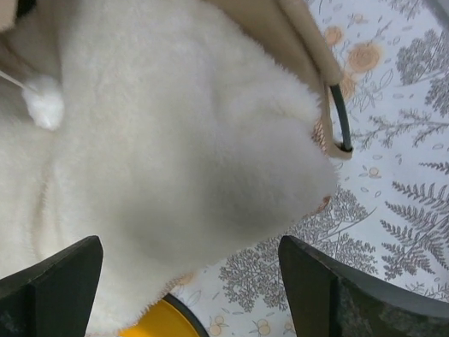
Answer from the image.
In the photo, the yellow dish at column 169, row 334 is found to the left of the gripper.
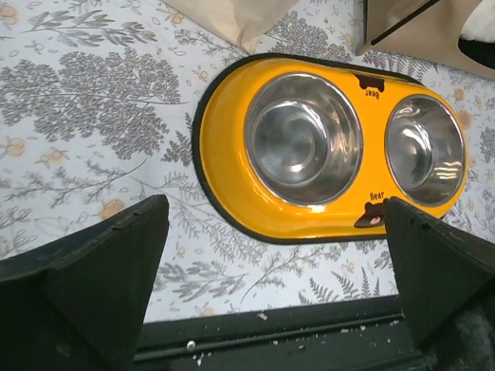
In the photo, the steel bowl at column 302, row 126 is found to the right of the gripper.
